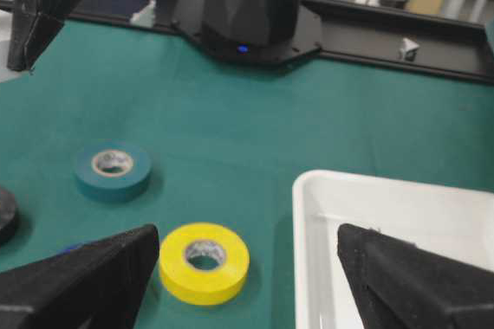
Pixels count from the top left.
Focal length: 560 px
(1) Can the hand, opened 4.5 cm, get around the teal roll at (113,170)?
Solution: No
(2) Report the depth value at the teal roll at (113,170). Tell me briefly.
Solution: 52.6 cm from the camera.
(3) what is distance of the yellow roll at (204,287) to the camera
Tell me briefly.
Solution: Looks like 43.1 cm.
